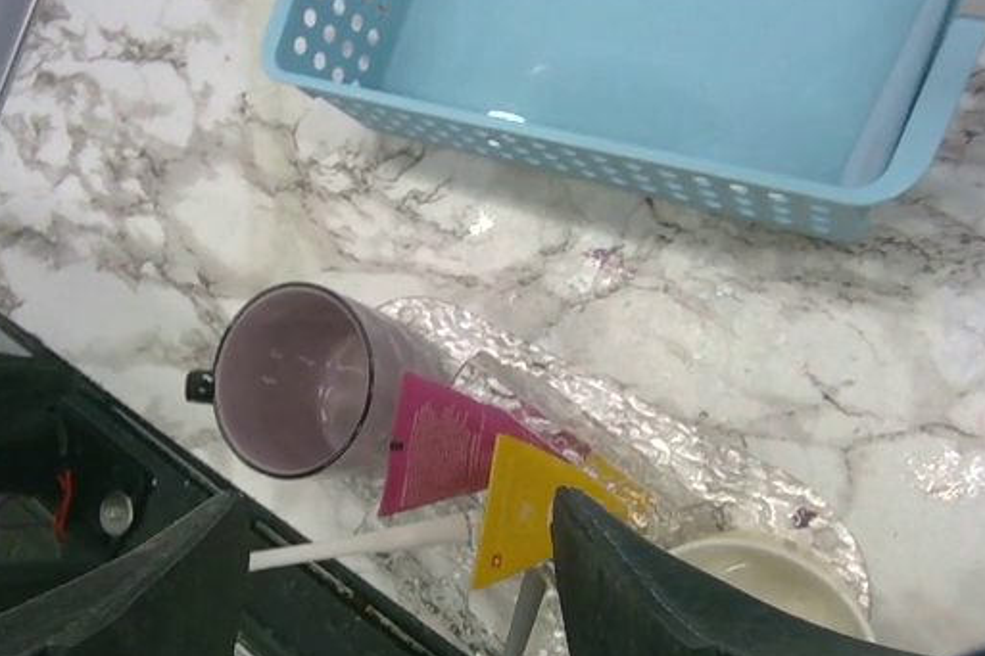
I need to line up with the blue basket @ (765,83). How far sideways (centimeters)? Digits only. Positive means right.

16.1

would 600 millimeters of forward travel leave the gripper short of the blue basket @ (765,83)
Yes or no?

No

